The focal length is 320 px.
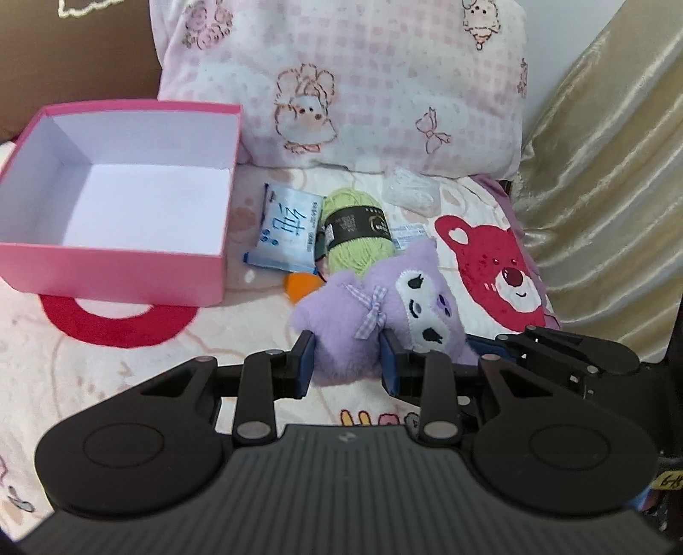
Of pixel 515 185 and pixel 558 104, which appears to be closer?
pixel 558 104

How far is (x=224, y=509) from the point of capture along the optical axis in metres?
0.038

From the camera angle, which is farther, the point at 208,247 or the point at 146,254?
the point at 208,247

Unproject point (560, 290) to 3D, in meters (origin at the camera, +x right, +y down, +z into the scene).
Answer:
(0.576, 0.074, 0.712)

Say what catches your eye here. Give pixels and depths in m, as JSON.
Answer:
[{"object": "purple plush toy", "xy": [384, 308], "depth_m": 0.160}, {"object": "open pink box", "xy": [115, 265], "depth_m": 0.216}, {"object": "green yarn ball", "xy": [354, 238], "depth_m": 0.346}, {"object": "blue-white tissue pack", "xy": [286, 230], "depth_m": 0.371}, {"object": "pink checked pillow", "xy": [363, 86], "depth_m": 0.412}, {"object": "white packet", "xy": [412, 192], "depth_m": 0.477}]

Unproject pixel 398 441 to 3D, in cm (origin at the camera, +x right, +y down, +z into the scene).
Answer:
(1.1, 3.6, 5.7)

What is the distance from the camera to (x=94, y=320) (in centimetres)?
25.4

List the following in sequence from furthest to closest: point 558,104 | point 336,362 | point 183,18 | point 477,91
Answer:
point 558,104 > point 477,91 > point 183,18 > point 336,362

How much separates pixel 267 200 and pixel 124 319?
0.223m

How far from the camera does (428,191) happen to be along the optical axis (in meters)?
0.488

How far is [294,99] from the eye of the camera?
382mm

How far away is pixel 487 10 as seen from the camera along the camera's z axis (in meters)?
0.377

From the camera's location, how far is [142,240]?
31.8 cm

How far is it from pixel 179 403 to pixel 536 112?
1.040 meters

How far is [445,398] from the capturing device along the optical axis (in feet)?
0.237

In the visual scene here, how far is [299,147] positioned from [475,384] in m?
0.412

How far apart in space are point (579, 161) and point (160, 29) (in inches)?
38.55

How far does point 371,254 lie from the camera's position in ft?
1.122
